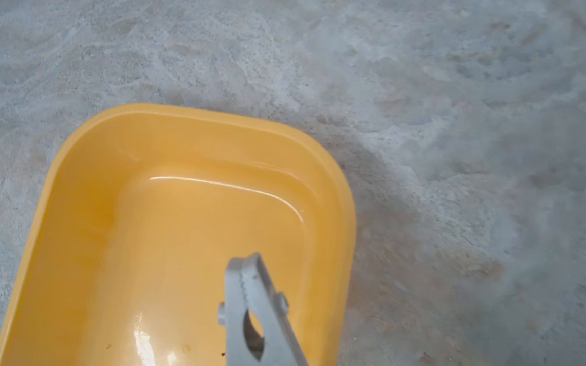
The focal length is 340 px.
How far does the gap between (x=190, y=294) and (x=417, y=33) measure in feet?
0.750

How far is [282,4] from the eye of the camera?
10.99 inches

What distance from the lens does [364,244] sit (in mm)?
226

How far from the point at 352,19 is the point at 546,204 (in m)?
0.168

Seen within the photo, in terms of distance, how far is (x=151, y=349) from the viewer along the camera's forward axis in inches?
7.88

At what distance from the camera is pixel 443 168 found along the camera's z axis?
24.0cm

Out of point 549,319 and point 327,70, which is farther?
point 327,70

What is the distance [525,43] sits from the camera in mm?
263

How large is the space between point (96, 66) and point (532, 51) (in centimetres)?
31.1

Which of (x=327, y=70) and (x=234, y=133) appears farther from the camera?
(x=327, y=70)

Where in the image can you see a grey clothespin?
(254, 342)

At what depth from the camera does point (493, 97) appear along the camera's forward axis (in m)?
0.253

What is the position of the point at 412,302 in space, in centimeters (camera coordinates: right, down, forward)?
(7.1, 6.9, 21.6)

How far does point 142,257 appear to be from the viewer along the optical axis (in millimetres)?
216

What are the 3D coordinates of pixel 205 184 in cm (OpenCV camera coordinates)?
(-6.1, 0.1, 22.8)

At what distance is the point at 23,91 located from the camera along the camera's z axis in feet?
0.861

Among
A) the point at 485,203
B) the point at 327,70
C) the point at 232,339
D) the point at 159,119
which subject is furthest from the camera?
the point at 327,70

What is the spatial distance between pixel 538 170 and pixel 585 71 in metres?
0.067
